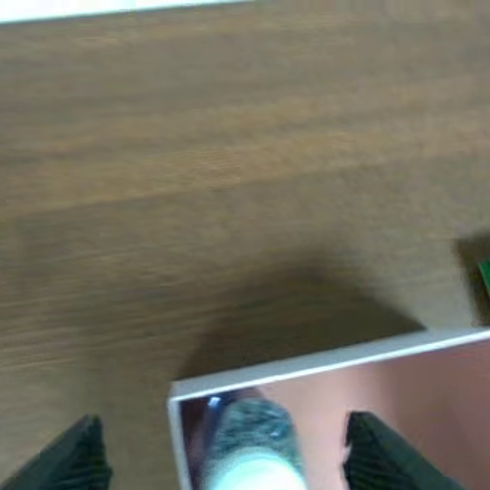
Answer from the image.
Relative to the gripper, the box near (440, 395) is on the right.
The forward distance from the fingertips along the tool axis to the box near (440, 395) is 20.0 centimetres.
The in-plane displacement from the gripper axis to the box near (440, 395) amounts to 15.0 centimetres right and 16.2 centimetres down.
